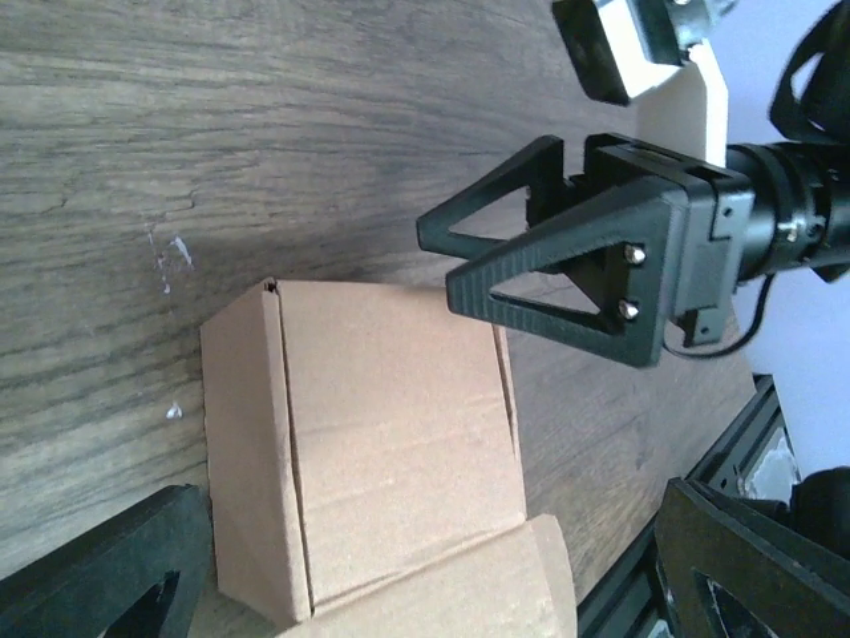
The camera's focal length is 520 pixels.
Q1. As the wrist camera sees it, which direction, left or right, takes the gripper away from contact with the white fleck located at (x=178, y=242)?
A1. right

Q2. If x were measured leftward from the right edge, which of the white fleck and the image centre would have the higher x, the object or the centre?
A2. the object

